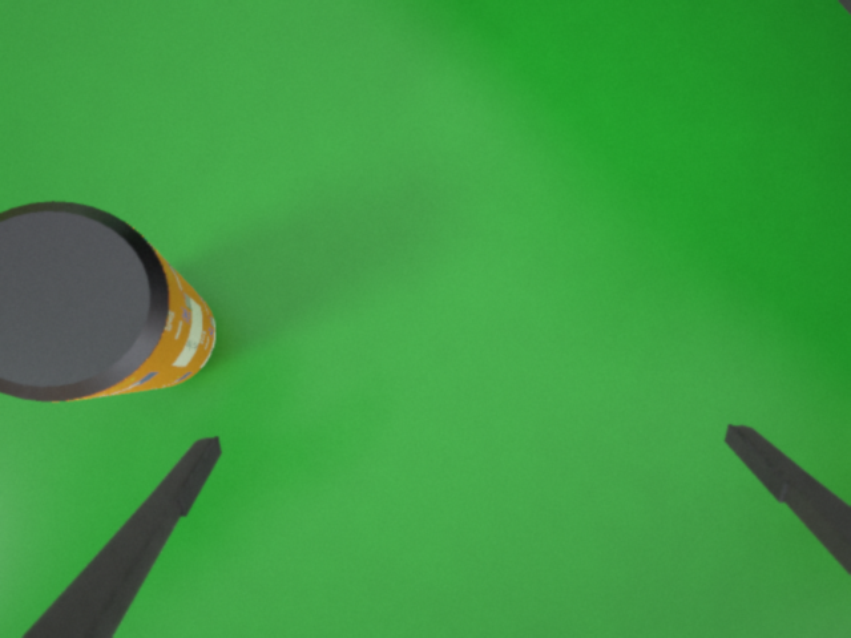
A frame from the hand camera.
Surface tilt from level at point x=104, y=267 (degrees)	0°
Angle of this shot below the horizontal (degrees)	73°
